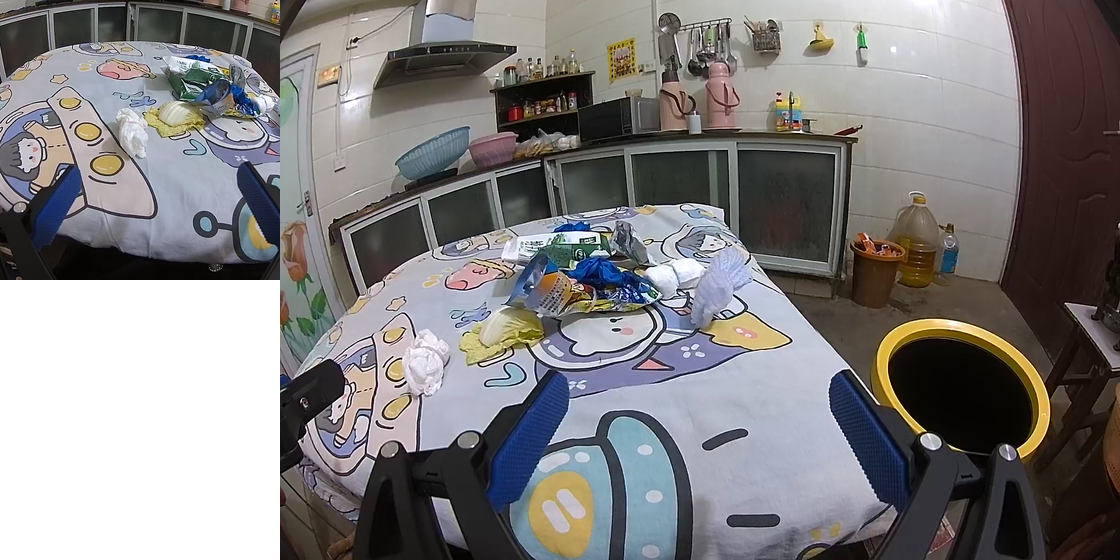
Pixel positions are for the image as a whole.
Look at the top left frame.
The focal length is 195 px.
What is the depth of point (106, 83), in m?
0.47
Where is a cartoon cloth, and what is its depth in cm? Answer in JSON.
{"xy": [191, 181], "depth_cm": 24.0}
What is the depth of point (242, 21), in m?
1.24
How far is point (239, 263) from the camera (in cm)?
15.8
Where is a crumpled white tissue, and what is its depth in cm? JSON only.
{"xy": [132, 132], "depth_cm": 26.5}
